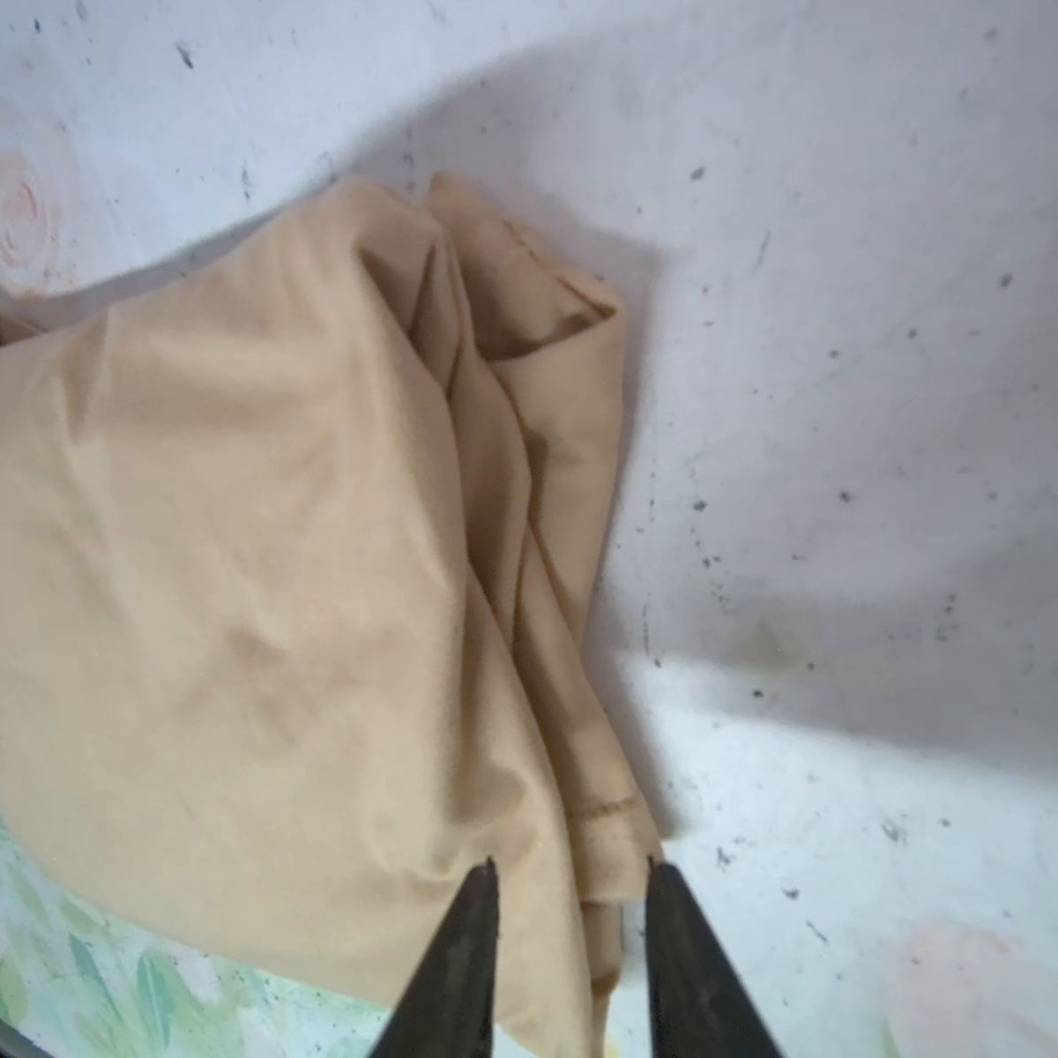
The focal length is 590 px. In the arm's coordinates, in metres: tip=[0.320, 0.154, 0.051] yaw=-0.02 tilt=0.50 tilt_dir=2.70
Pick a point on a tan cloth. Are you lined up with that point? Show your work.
Tan cloth: pixel (242, 516)
Going straight down, the gripper lands at: (646, 756)
Offset right in the picture: about -0.076 m
Offset up in the picture: about 0.049 m
Picture right, in the arm's axes = (cos(yaw), sin(yaw)) = (cos(-0.02), sin(-0.02)) = (1.000, -0.020)
Picture up, in the arm's axes = (-sin(yaw), cos(yaw)) = (0.020, 1.000)
Move = offset right * picture right + offset up * picture up = -0.076 * (1.000, -0.020) + 0.049 * (0.020, 1.000) = (-0.075, 0.051) m
Target = tip + move = (0.320, 0.154) + (-0.075, 0.051) = (0.245, 0.205) m
Distance to move = sqrt((-0.075)^2 + 0.051^2) = 0.091 m
Lined up (within 0.02 m)? 0.091 >= 0.02, so no
